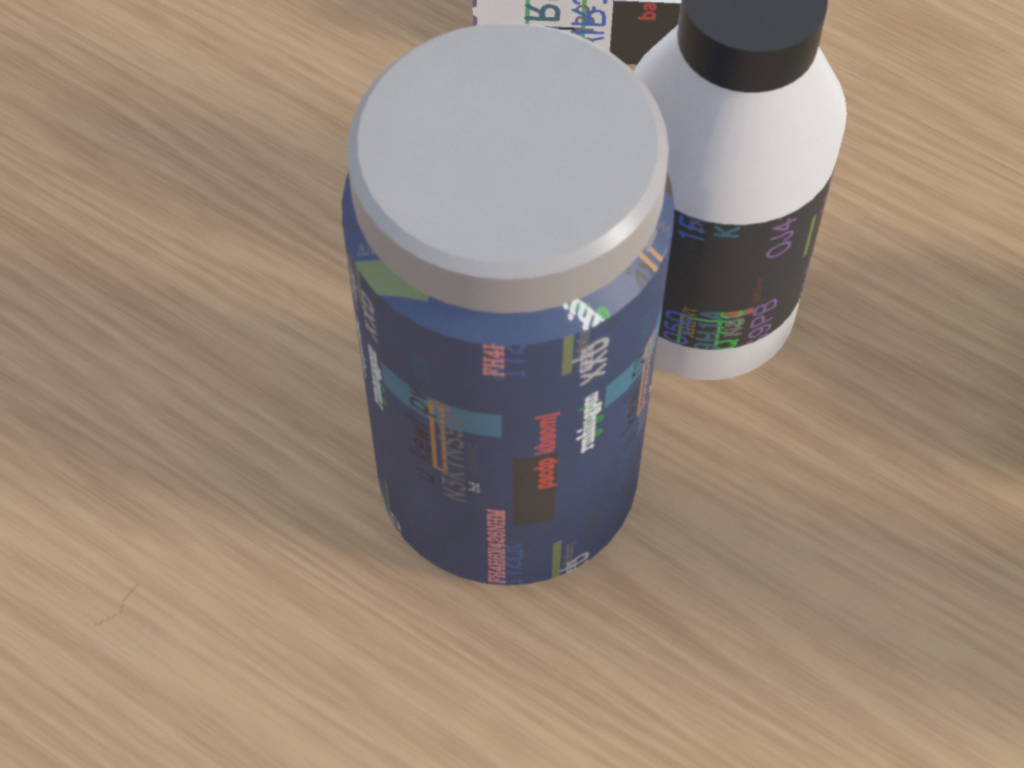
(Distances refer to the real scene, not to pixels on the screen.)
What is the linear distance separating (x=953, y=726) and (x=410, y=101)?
0.194 meters

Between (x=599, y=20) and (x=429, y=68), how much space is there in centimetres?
16.8

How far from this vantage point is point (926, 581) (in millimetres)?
423

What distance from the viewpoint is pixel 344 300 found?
1.519 feet

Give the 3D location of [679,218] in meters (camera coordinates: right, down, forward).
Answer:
(0.037, -0.037, 0.396)

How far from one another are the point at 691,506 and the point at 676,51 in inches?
4.56

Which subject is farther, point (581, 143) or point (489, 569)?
point (489, 569)

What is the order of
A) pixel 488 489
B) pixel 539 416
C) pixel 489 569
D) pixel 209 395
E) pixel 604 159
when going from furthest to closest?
pixel 209 395
pixel 489 569
pixel 488 489
pixel 539 416
pixel 604 159

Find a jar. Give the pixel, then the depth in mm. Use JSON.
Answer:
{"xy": [507, 293], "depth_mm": 312}

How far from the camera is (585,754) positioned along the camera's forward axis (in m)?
0.401

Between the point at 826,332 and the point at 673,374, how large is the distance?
4.2cm

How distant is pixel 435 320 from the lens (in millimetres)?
323

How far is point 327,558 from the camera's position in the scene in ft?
1.397

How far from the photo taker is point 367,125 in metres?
0.322

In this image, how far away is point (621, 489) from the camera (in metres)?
0.402

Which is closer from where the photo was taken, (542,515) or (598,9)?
(542,515)

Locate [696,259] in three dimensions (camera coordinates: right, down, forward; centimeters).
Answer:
(4.2, -2.9, 40.6)

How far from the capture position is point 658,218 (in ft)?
1.092
